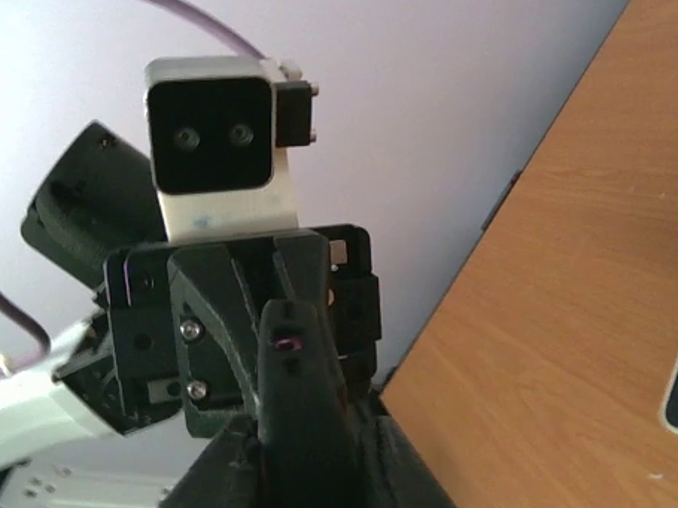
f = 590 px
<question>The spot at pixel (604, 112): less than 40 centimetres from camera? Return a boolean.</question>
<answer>false</answer>
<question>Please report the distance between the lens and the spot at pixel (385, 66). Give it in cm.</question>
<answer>68 centimetres</answer>
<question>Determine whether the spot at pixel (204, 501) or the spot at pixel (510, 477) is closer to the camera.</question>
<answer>the spot at pixel (204, 501)</answer>
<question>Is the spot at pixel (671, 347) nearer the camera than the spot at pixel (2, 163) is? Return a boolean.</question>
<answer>true</answer>
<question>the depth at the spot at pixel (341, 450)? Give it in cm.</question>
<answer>8 centimetres</answer>
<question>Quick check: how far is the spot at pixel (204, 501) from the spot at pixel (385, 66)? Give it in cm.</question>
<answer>67 centimetres</answer>
